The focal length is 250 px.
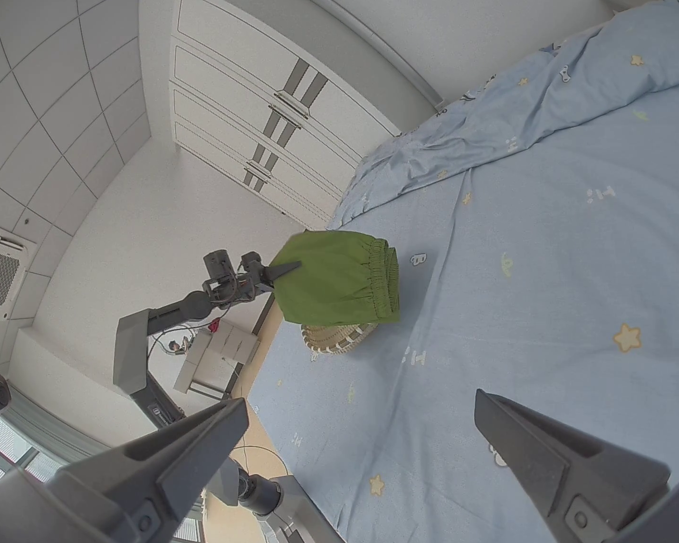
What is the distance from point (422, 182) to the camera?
29.72 inches

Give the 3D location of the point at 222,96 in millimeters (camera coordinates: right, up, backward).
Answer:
(-788, 1160, -1358)

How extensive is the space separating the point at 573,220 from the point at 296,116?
4.909ft

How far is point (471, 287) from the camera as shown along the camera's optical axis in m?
0.411

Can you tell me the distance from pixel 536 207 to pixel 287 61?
132.3 centimetres

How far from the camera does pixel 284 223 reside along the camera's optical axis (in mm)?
3649

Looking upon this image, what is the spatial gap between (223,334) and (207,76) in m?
2.836

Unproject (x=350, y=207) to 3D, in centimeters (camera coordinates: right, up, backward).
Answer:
(5.2, 29.9, -112.9)

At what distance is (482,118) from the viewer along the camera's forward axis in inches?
21.78

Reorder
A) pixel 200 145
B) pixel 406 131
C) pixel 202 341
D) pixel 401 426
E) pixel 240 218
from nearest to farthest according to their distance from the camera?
pixel 401 426 → pixel 406 131 → pixel 200 145 → pixel 202 341 → pixel 240 218

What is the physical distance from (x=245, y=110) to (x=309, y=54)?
66.4 cm

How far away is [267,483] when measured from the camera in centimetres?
43.2

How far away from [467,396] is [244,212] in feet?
12.004

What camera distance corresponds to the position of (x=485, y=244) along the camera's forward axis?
0.430 metres

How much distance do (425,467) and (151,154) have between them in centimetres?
433.8

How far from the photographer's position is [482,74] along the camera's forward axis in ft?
3.502

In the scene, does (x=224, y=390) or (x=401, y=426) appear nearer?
(x=401, y=426)

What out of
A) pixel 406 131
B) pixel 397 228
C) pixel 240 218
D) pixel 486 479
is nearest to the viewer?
pixel 486 479

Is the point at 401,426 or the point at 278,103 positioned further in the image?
the point at 278,103

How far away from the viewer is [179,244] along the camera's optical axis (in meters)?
3.005

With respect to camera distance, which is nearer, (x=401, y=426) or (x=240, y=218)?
(x=401, y=426)

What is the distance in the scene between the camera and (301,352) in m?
0.844

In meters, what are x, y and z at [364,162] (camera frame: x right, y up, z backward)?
(0.134, 0.602, -1.291)
